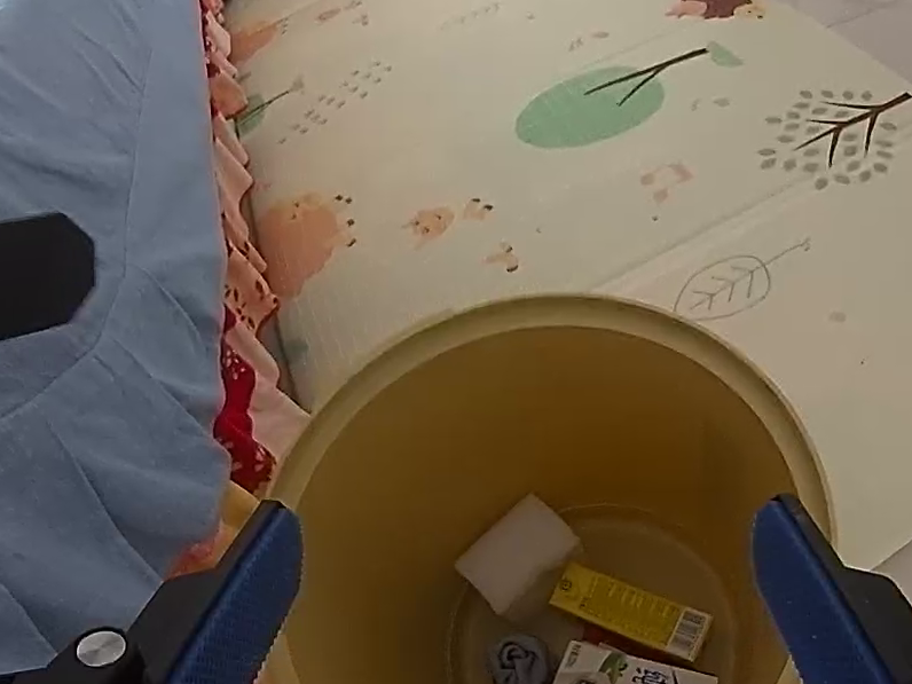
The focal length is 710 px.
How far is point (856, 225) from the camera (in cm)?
70.9
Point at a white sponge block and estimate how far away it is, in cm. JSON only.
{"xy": [519, 551], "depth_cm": 50.7}
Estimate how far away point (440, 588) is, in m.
0.51
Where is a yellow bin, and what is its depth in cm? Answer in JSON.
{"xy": [411, 423], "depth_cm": 42.2}
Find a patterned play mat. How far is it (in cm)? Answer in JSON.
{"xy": [639, 149], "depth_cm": 85.5}
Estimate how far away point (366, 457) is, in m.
0.40
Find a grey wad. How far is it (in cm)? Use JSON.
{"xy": [515, 667], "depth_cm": 49.0}
